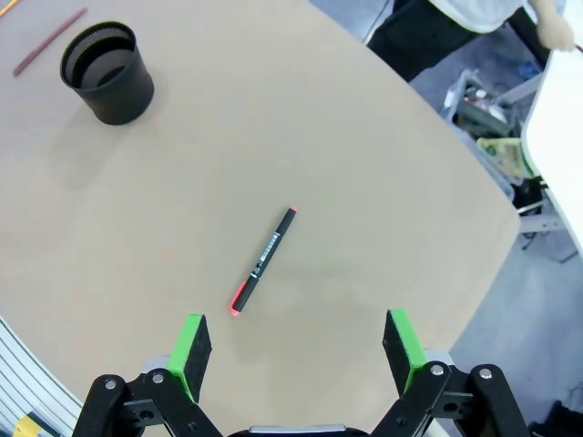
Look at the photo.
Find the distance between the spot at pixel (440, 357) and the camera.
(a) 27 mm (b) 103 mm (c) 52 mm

(b)

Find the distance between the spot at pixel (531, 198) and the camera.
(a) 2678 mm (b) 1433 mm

(b)

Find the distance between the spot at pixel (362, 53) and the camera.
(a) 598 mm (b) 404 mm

(b)

